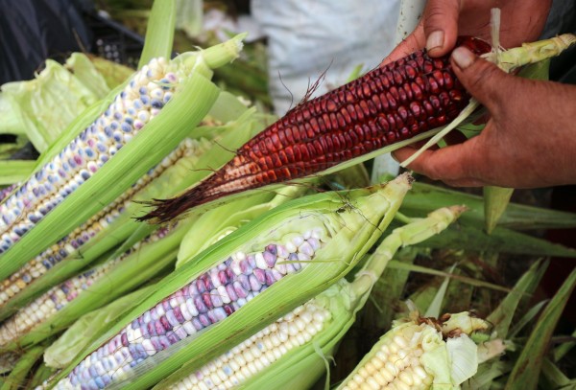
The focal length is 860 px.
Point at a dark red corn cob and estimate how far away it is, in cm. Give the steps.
Pixel: (339, 128)
Edge pixels: (140, 217), (489, 51)
Apparent span = √((489 - 140)² + (217 - 51)²) = 386 px
Physical span ≈ 21.0 cm
Distance from the camera = focal length × physical span / apparent span = 860 × 21.0 / 386 = 46.8 cm
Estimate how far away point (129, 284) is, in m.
0.583
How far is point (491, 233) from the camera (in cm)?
60.5
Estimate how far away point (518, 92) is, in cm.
43.6
